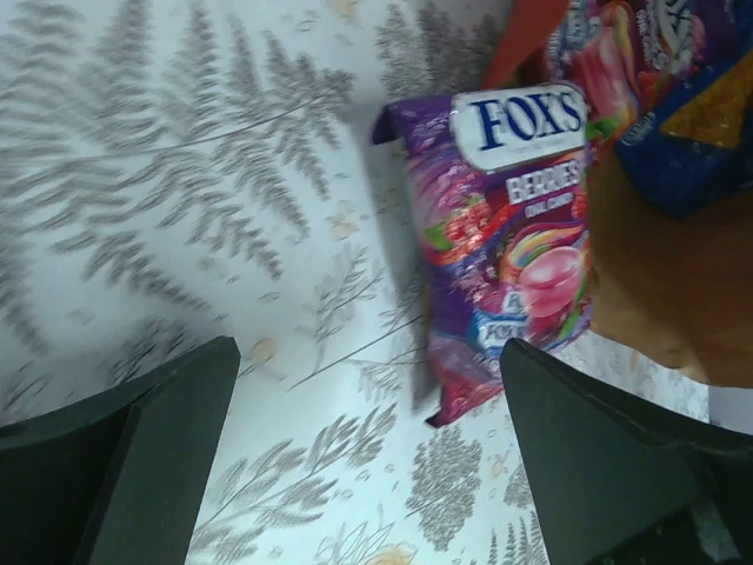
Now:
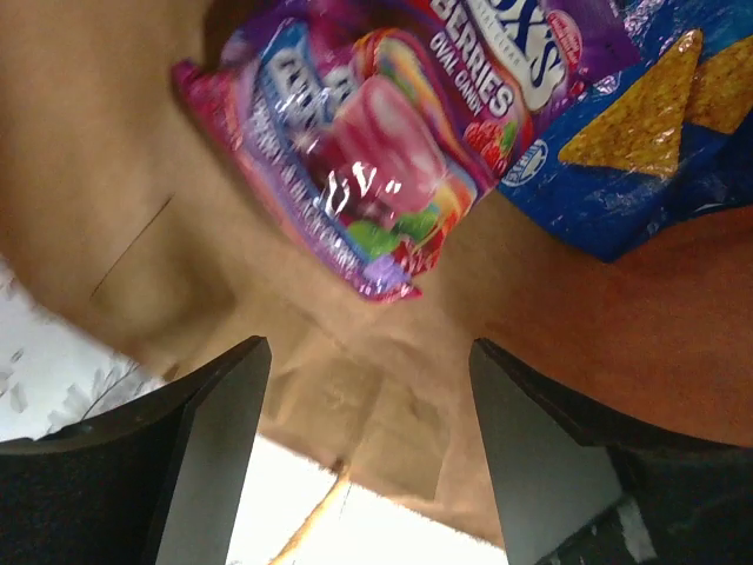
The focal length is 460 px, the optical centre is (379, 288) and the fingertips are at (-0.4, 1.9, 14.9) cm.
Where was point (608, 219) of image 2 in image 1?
[683, 183]
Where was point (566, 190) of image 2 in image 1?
[659, 155]
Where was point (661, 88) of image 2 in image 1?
[736, 82]
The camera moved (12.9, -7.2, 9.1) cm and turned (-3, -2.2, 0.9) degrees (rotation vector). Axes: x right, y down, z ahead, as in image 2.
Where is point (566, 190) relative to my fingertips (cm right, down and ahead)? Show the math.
In image 1: (659, 155)
Lens distortion: small
Corrected for the turn = (659, 155) rotated by (3, 2.2, -0.9) degrees = (687, 120)
Disparity in x = 687 - 566 = 121 px
Pixels from centre = 687 - 379 = 308 px
Depth = (focal length * move right - pixels from centre * move ahead) / disparity = (460 * 12.9 - 308 * 9.1) / 121 = (5934 - 2802.8) / 121 = 3131.2 / 121 = 25.9 cm
Right of the camera ~ 10.7 cm
Down from the camera ~ -5.6 cm
From the fingertips = (right, down, depth) - fingertips = (10.7, -5.6, 25.9) - (-0.4, 1.9, 14.9) = (11.1, -7.5, 11.0) cm
Between the fingers? no
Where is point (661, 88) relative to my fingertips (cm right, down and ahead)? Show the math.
In image 1: (736, 82)
Lens distortion: small
Corrected for the turn = (736, 82) rotated by (3, 2.2, -0.9) degrees = (771, 39)
Disparity in x = 771 - 661 = 110 px
Pixels from centre = 771 - 379 = 392 px
Depth = (focal length * move right - pixels from centre * move ahead) / disparity = (460 * 12.9 - 392 * 9.1) / 110 = (5934 - 3567.2) / 110 = 2366.8 / 110 = 21.5 cm
Right of the camera ~ 13.5 cm
Down from the camera ~ -9.5 cm
From the fingertips = (right, down, depth) - fingertips = (13.5, -9.5, 21.5) - (-0.4, 1.9, 14.9) = (13.9, -11.4, 6.6) cm
Between the fingers? no
